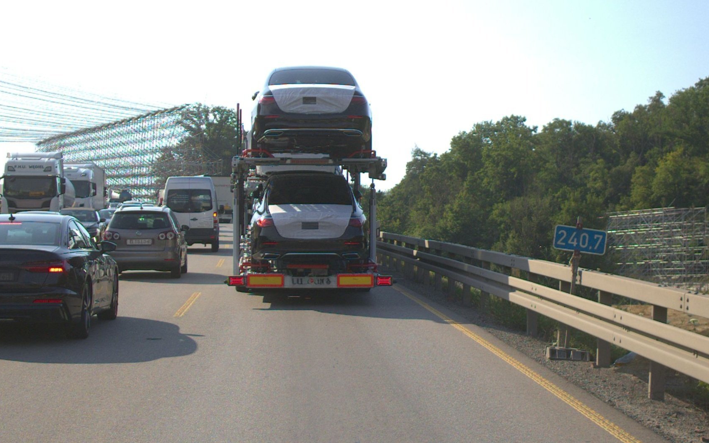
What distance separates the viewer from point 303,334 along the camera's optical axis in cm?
1728

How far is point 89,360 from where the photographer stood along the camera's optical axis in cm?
1459

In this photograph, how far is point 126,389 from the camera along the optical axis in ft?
39.6

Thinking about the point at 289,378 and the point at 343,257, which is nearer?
the point at 289,378

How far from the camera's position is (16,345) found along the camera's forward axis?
1574 centimetres

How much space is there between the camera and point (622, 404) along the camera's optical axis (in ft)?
38.8

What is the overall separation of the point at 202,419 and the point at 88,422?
0.82m

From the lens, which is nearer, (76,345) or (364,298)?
(76,345)

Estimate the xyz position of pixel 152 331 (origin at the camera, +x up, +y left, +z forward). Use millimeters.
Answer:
(-1337, 2483, 17594)

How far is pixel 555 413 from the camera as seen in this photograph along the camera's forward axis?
35.7 ft

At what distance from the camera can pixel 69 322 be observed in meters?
15.2

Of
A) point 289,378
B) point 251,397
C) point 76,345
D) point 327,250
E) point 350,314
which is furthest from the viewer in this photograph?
point 327,250

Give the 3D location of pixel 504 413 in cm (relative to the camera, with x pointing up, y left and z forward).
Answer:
(-145, -115, 1099)

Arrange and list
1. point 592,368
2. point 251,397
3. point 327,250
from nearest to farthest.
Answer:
point 251,397 < point 592,368 < point 327,250

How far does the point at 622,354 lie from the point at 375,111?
814 centimetres

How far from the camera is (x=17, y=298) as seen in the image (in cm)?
1510

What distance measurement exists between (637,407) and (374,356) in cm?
376

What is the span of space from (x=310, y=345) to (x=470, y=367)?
244 centimetres

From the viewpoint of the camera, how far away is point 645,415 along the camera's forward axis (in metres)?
11.3

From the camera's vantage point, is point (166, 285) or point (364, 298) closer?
point (364, 298)

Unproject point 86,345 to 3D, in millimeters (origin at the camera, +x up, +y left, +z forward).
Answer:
(-1357, 2953, 15791)

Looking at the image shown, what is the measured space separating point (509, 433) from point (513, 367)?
383 cm

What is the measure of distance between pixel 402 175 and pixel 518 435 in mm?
13510
